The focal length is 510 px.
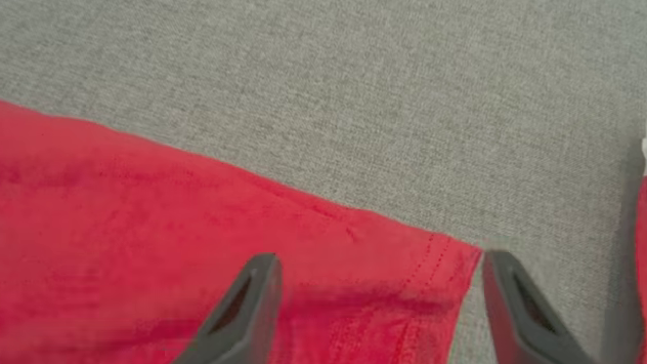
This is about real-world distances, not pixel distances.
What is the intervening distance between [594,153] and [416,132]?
7.5cm

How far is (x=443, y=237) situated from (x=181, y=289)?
8.7cm

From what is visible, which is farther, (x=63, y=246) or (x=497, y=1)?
(x=497, y=1)

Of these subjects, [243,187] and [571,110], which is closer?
[243,187]

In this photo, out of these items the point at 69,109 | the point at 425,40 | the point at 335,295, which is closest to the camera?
the point at 335,295

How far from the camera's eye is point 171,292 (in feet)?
0.507

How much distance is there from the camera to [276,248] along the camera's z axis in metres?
0.163

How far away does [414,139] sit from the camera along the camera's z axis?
19.0cm

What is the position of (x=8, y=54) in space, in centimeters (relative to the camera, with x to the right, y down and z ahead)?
(-11.0, -4.4, 18.7)

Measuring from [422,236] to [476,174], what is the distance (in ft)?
0.120

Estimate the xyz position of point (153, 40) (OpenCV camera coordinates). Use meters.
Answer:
(-0.062, -0.052, 0.195)

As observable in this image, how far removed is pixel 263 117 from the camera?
187mm

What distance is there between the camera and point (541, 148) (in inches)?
7.72

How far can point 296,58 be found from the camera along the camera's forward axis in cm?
19.9

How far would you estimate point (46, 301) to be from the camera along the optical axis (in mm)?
152

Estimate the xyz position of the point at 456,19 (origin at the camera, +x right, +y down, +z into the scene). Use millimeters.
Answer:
(57, -69, 218)

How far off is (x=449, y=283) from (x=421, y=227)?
0.077ft

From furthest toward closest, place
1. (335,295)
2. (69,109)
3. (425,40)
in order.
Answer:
(425,40), (69,109), (335,295)

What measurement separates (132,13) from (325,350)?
5.61 inches

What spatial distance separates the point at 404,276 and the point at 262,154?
0.214 feet

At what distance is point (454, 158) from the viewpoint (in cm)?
18.9

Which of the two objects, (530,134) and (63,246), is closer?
(63,246)

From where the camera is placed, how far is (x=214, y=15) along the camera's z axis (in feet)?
0.665
